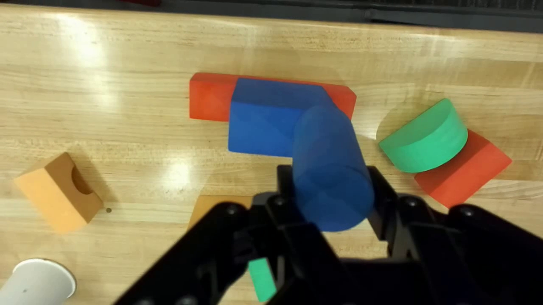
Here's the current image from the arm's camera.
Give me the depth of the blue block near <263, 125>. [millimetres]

209mm

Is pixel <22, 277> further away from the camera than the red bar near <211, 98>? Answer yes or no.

Yes

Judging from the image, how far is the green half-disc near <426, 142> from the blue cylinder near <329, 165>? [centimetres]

19.7cm

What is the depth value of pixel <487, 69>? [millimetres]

304mm

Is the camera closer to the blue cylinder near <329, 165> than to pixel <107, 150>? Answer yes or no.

Yes

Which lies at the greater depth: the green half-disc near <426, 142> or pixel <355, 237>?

Pixel <355, 237>

